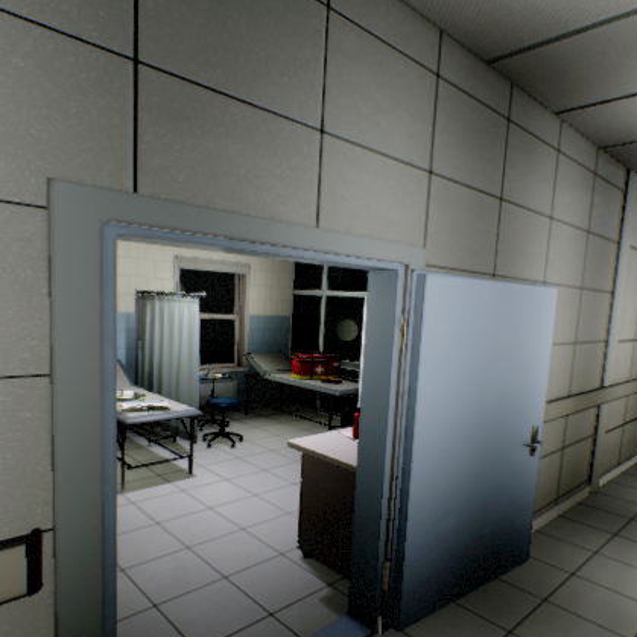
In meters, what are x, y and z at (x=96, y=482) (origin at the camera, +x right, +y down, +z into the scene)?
(-0.72, 0.54, 1.51)

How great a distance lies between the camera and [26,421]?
139 cm

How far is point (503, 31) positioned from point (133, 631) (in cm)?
376

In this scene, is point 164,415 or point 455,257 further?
point 164,415

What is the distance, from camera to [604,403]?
5.06 meters

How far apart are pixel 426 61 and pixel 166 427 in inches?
192

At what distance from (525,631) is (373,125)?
2942 mm

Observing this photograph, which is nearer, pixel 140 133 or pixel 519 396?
pixel 140 133

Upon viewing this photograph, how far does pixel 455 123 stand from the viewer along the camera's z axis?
285cm

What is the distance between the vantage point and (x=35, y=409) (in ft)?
4.61

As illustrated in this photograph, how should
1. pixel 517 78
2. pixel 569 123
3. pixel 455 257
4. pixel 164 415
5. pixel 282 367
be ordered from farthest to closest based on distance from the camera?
pixel 282 367, pixel 164 415, pixel 569 123, pixel 517 78, pixel 455 257

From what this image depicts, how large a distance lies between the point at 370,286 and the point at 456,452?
3.69 ft

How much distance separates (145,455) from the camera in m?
5.51

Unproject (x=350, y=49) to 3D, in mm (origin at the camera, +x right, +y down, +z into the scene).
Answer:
(134, -1157, 2242)

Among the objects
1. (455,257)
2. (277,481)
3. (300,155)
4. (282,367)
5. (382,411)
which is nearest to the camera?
(300,155)

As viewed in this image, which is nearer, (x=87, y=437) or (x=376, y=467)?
(x=87, y=437)

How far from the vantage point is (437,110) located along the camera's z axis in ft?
8.93

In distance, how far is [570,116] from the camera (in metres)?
3.72

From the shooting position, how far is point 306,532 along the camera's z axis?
3404 millimetres

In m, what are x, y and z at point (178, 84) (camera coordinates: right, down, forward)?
(-0.47, -0.77, 1.69)

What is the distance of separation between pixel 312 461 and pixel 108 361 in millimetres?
2121

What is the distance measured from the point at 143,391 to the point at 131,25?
184 inches

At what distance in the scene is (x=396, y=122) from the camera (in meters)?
2.49
